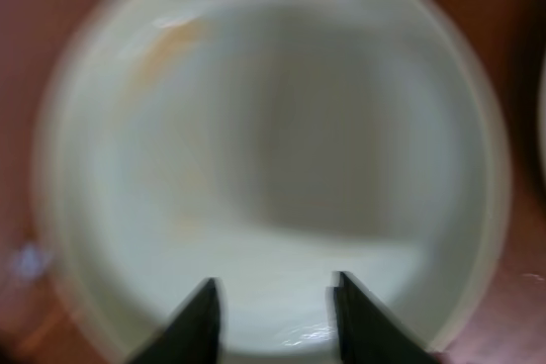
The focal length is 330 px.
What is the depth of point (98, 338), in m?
0.17
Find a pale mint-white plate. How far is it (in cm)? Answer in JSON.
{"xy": [273, 153], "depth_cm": 14.0}
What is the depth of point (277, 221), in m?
0.14
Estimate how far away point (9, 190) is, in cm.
19.7
